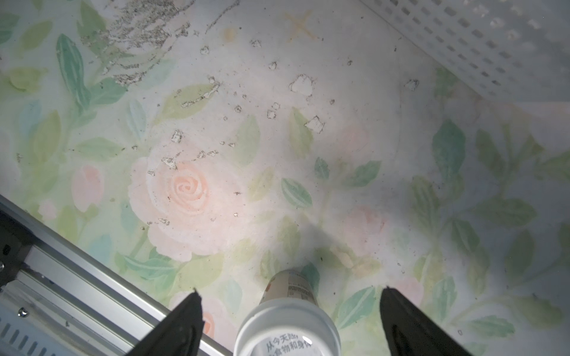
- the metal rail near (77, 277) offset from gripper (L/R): 21.8 cm left
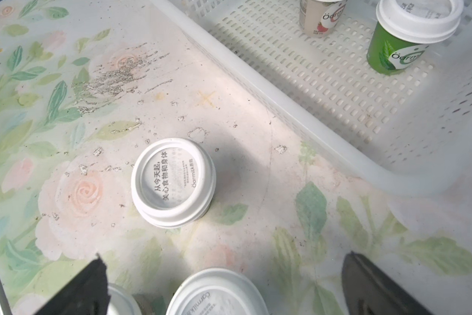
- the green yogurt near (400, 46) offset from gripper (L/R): 18.4 cm right
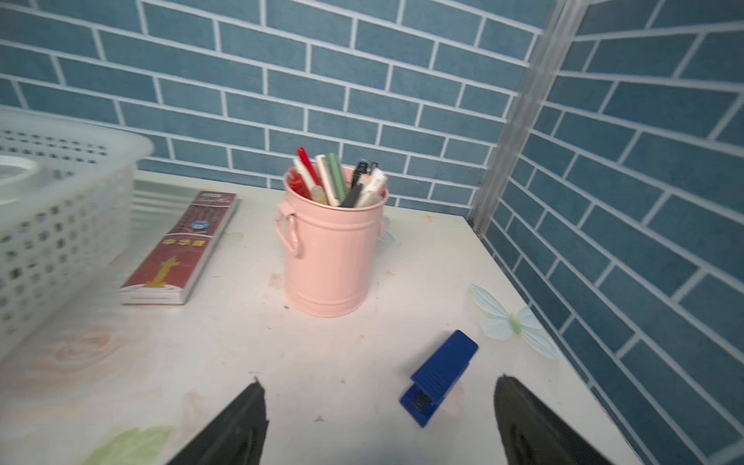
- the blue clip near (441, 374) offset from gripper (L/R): 5.2 cm right
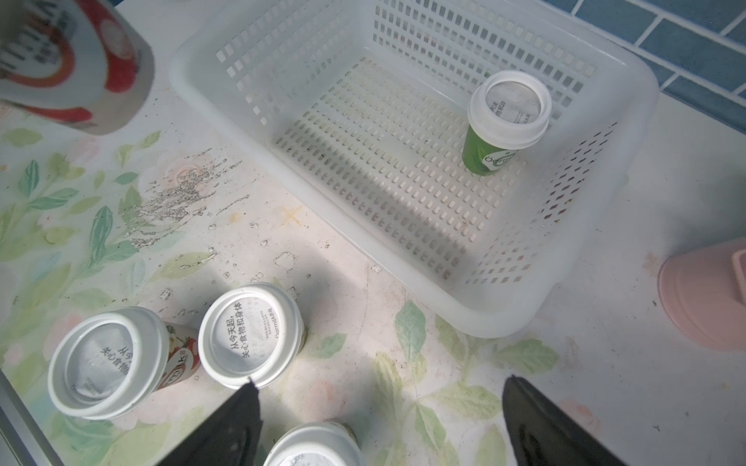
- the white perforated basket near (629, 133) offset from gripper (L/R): 18.9 cm right
